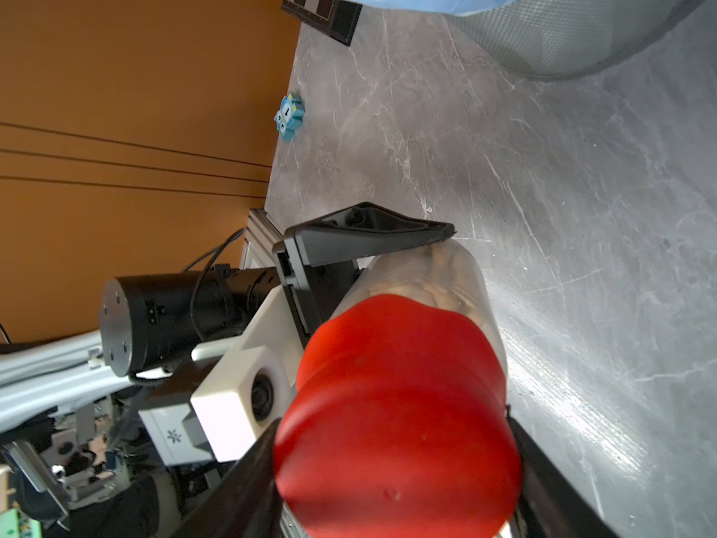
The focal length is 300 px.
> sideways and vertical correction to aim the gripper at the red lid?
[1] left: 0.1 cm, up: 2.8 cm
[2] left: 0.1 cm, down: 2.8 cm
[1]
